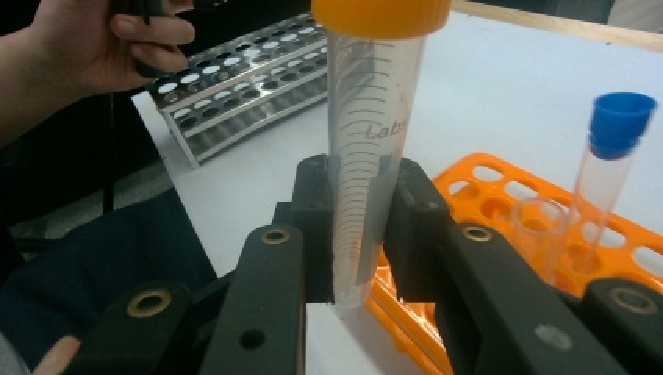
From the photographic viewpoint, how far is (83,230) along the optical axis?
360 mm

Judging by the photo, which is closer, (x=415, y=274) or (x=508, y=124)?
(x=415, y=274)

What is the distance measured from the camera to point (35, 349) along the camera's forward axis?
0.898ft

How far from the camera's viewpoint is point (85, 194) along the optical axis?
4.467ft

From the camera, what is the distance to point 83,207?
53.10 inches

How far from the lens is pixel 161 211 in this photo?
1.263 ft

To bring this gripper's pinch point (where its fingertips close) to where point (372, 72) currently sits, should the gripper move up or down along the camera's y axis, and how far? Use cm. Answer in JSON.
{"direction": "up", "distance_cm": 2.7}

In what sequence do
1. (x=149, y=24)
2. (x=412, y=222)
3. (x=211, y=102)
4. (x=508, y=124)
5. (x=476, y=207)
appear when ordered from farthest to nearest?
(x=211, y=102) > (x=508, y=124) > (x=149, y=24) > (x=476, y=207) > (x=412, y=222)

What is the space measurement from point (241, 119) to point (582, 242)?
1.036 feet

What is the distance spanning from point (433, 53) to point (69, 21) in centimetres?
39.2

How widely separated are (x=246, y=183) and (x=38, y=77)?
189 mm

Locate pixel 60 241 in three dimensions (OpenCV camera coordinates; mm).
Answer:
(-285, 57, 355)

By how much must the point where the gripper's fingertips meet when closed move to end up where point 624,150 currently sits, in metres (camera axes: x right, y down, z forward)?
(0.092, -0.019, 0.004)

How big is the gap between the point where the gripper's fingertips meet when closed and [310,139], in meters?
0.25

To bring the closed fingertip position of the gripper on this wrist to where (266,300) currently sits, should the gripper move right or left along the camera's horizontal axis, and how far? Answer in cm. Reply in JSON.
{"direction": "left", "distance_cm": 1.9}

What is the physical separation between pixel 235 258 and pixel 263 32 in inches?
11.15

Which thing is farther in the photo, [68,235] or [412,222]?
[68,235]

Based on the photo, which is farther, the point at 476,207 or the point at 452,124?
the point at 452,124

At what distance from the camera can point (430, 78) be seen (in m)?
0.41

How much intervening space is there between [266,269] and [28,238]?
1.56 metres

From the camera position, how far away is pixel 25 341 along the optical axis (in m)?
0.28

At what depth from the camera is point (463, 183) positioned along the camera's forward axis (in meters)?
0.23

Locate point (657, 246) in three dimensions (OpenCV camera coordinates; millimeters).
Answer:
(155, 28, 160)

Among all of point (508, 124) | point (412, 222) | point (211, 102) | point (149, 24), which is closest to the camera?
point (412, 222)

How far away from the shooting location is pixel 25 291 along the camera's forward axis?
30.8 cm

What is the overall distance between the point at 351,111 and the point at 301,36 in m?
0.34

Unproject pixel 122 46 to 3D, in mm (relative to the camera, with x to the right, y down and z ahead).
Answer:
(-179, -122, 290)
